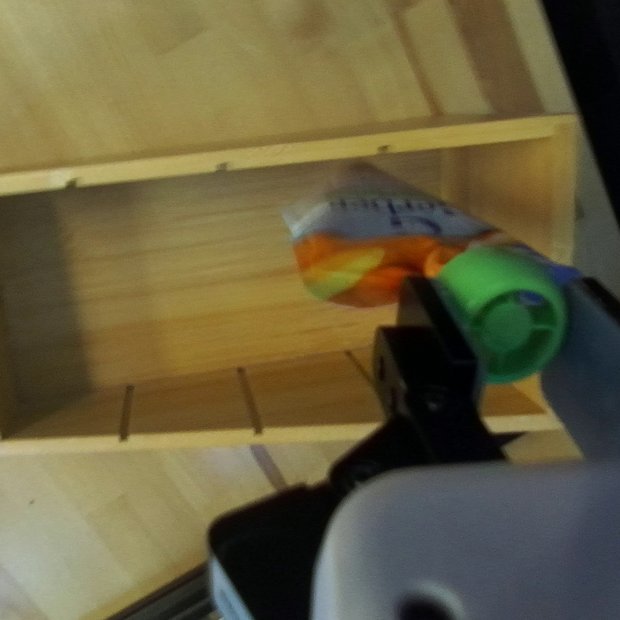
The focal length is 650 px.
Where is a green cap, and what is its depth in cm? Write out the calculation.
Position in the image: (506, 304)
Edge pixels: (478, 246), (540, 369)
Size in pixels = sqrt((540 - 478)^2 + (369 - 246)^2) = 138 px
True size: about 3.3 cm
Distance from the camera = focal length * true size / size in pixels = 650 * 3.3 / 138 = 15.5 cm
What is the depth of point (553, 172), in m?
0.242
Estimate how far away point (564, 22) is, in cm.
52.9
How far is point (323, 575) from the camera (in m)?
0.084
